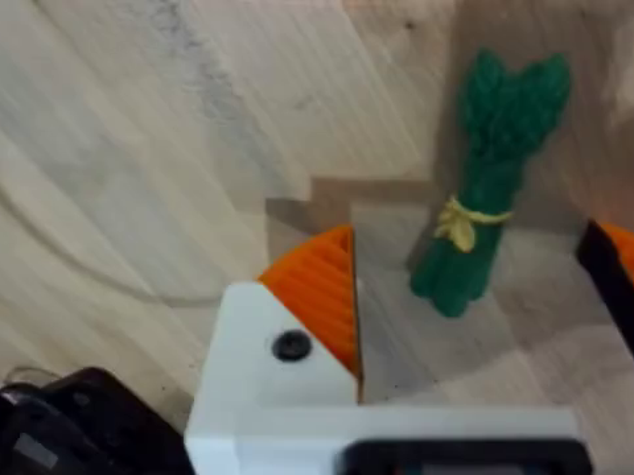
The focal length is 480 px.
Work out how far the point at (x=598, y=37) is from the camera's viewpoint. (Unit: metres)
About 0.155 m from the camera.
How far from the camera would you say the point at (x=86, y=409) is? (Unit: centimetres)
I'd estimate 25.6 cm.
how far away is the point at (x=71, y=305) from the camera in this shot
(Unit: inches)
About 9.5 in from the camera.
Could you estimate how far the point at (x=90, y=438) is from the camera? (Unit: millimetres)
It's about 259 mm away.
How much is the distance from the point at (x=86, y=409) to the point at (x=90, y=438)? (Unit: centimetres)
About 1.7 cm, straight-line.
